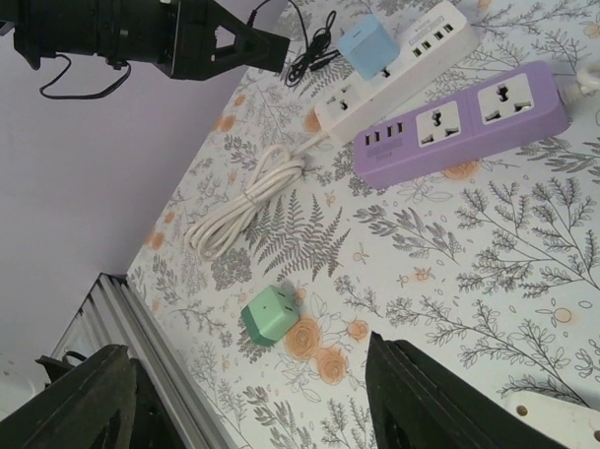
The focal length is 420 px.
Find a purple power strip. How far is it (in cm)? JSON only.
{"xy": [504, 113], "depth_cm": 30.8}
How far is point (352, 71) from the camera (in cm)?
48.6
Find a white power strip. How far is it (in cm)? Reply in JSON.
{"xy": [437, 40], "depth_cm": 37.7}
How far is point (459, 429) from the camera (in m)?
0.057
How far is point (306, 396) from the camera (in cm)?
36.7
